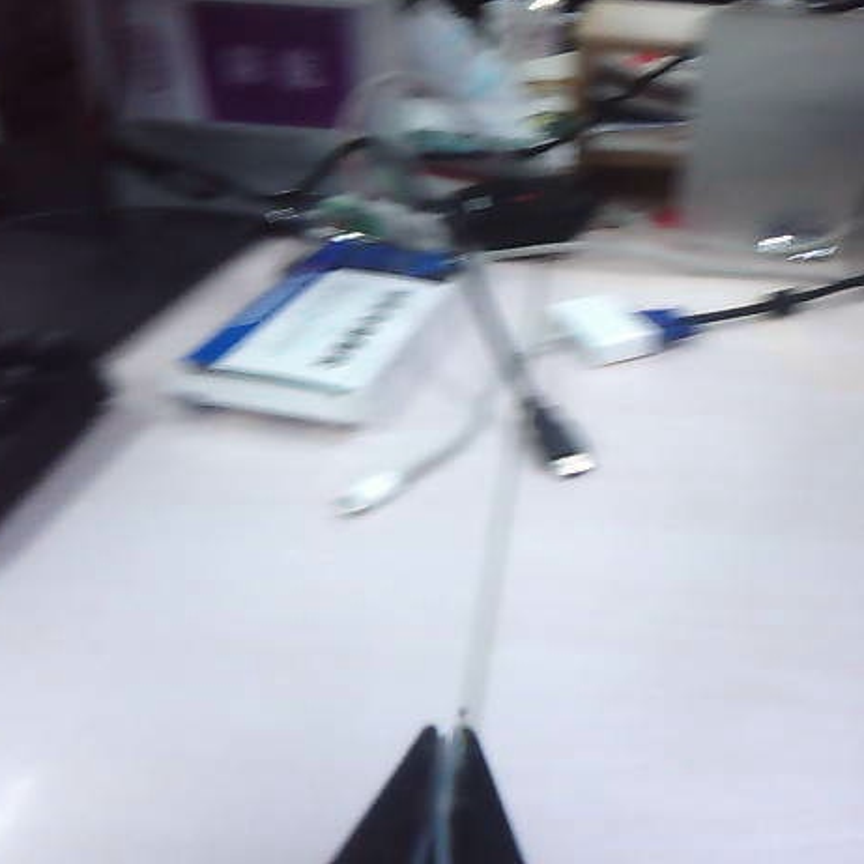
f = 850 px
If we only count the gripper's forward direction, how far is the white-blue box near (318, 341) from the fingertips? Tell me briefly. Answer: Roughly 13.6 inches ahead of the tips.
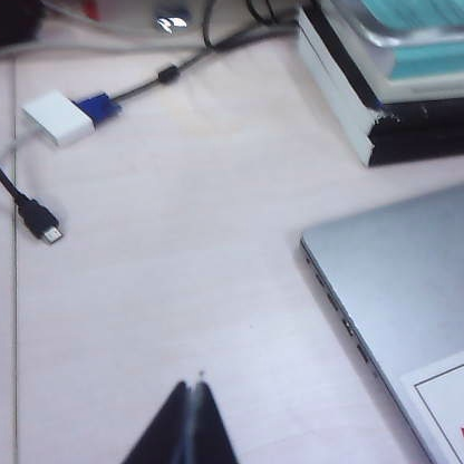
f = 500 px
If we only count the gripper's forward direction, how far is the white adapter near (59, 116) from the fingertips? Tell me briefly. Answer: Roughly 15.4 inches ahead of the tips.
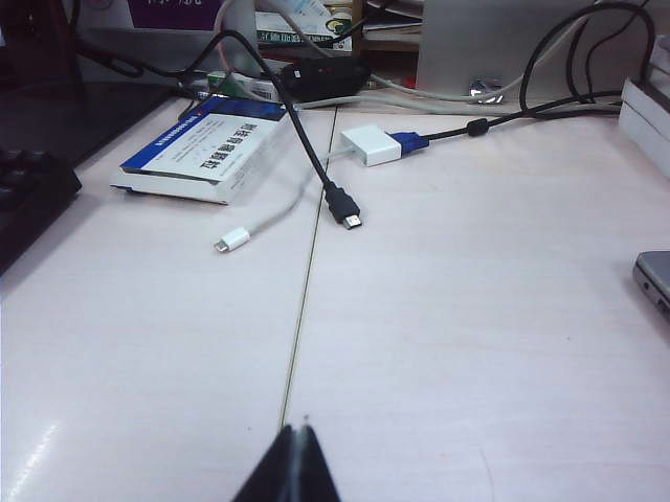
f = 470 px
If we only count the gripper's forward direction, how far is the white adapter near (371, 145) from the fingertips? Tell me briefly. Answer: Roughly 15.4 inches ahead of the tips.
